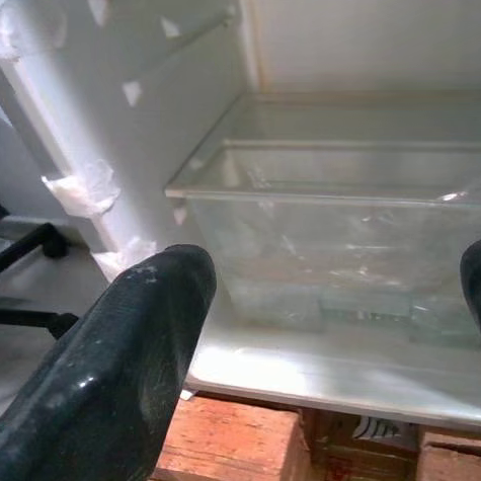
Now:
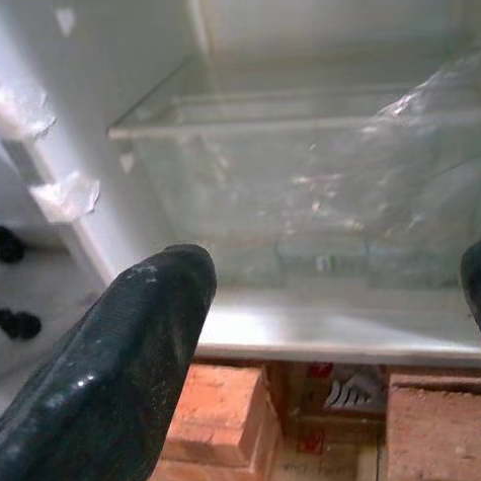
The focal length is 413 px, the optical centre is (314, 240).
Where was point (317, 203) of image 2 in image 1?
[364, 268]
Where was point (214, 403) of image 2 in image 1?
[252, 445]
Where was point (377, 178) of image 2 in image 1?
[427, 251]
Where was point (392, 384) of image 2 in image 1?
[426, 442]
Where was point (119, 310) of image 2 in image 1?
on the gripper
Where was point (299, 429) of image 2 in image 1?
[326, 458]
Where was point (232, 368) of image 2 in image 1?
[269, 409]
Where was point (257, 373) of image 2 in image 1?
[294, 417]
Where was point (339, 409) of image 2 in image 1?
[367, 441]
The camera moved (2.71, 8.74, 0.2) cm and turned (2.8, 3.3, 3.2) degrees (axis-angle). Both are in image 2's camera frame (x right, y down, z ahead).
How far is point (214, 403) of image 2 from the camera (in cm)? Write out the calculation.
Match in image 1: (252, 445)
Lens distortion: small
Corrected for the turn = (252, 445) rotated by (-2.8, -3.3, -3.2) degrees = (238, 477)
Shift in y = 477 - 403 = 74 px
Pixels from centre = 477 - 240 = 237 px
Depth = (focal length * move down - pixels from centre * move ahead) / shift = (413 * 8.74 - 237 * 0.2) / 74 = (3609.62 - 47.4) / 74 = 3562.22 / 74 = 48.1 cm
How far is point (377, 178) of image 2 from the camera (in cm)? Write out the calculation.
Match in image 1: (427, 251)
Lens distortion: small
Corrected for the turn = (427, 251) rotated by (-2.8, -3.3, -3.2) degrees = (403, 265)
Shift in y = 265 - 178 = 87 px
Pixels from centre = 265 - 240 = 25 px
Depth = (focal length * move down - pixels from centre * move ahead) / shift = (413 * 8.74 - 25 * 0.2) / 87 = (3609.62 - 5) / 87 = 3604.62 / 87 = 41.4 cm
